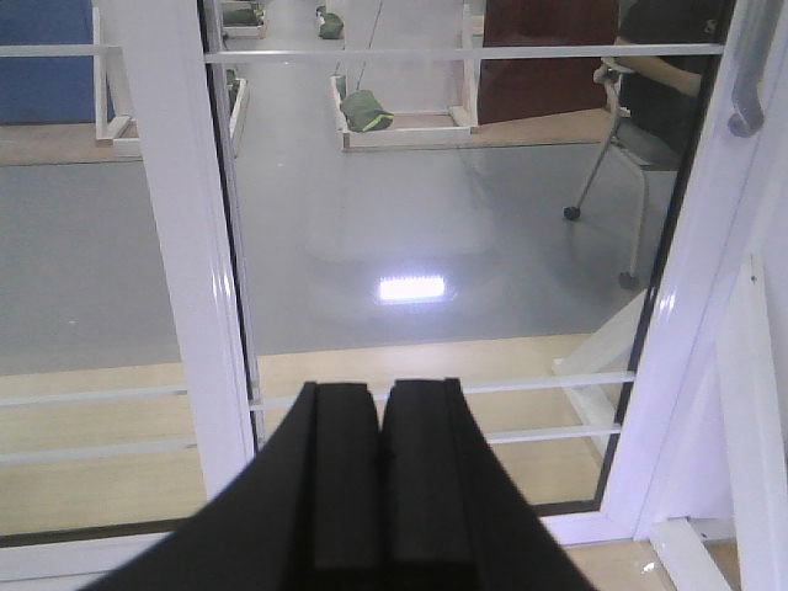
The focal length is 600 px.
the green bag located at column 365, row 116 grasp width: 4.9 centimetres
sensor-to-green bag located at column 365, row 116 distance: 66.0 centimetres
